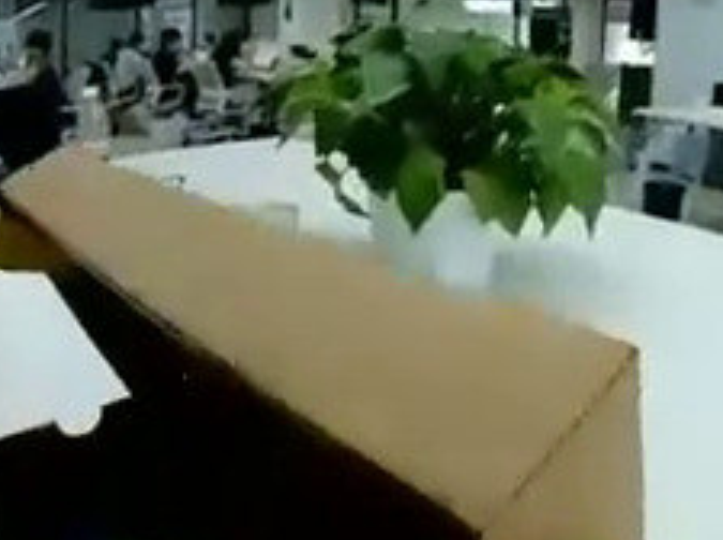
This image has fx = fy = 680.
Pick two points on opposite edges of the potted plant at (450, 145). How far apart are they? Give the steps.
True span ≈ 25.8 cm
Edge pixels: (367, 214), (553, 61)
Span in pixels = √((553 - 367)² + (214 - 61)²) = 241 px
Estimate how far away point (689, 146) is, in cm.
443.2
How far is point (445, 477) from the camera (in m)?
0.088
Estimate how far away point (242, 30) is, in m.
6.098
